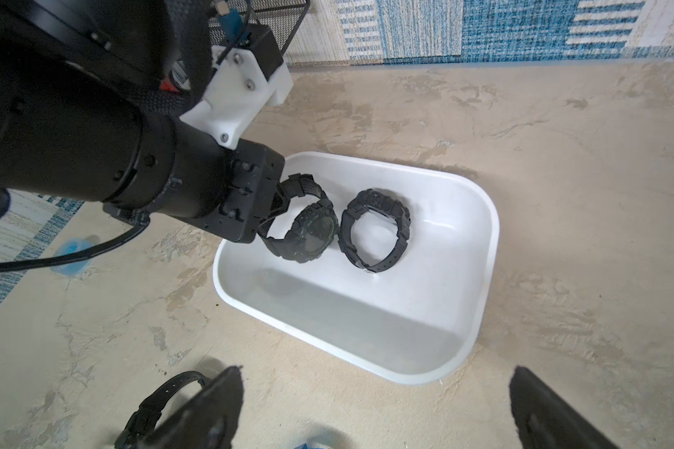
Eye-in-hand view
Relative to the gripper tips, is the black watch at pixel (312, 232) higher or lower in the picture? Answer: Higher.
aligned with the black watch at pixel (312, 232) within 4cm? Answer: No.
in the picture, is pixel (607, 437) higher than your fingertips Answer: No.
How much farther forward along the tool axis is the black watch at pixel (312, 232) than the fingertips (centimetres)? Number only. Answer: 17
